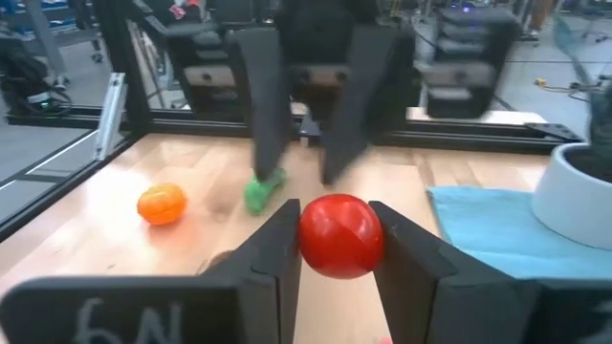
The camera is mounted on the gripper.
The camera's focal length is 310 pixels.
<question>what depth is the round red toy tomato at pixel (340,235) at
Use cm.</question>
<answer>Around 8.5 centimetres.</answer>
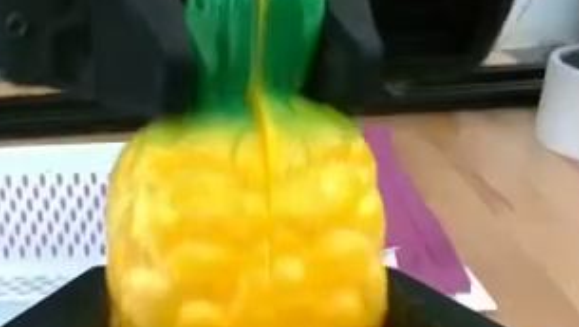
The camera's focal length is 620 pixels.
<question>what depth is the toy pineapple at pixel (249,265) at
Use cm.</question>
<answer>Around 8.2 centimetres.</answer>
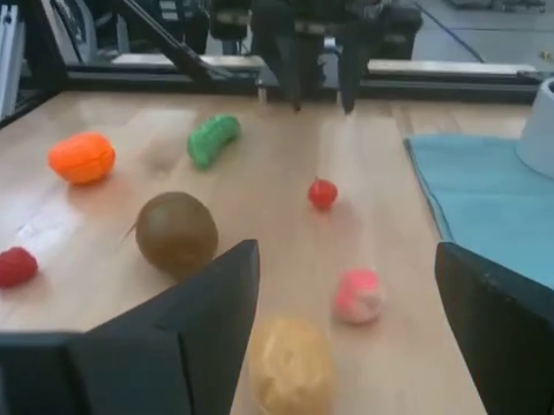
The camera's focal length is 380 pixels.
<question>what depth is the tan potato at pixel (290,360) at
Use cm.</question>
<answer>Around 17.7 centimetres.</answer>
